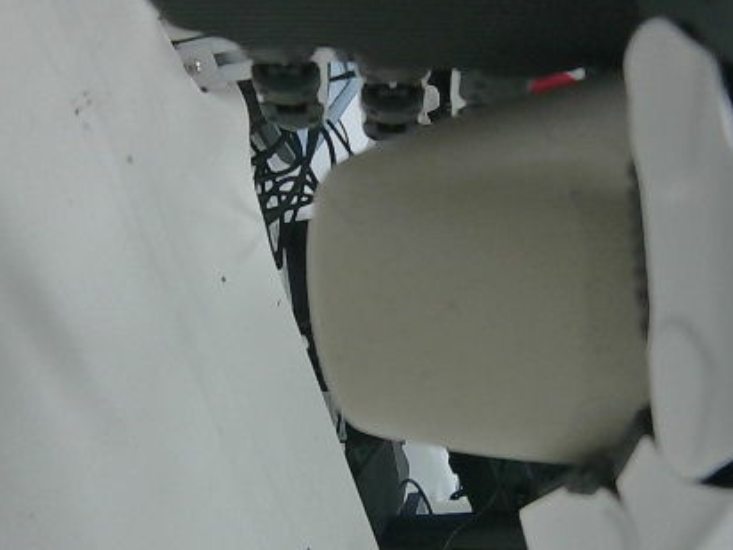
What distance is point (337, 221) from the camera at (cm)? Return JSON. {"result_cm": 12.1}
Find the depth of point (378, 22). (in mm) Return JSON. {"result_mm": 91}
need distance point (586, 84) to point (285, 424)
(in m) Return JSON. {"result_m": 0.531}
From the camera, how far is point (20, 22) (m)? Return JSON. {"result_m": 0.402}
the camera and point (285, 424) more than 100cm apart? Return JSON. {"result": false}
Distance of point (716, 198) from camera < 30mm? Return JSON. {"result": false}
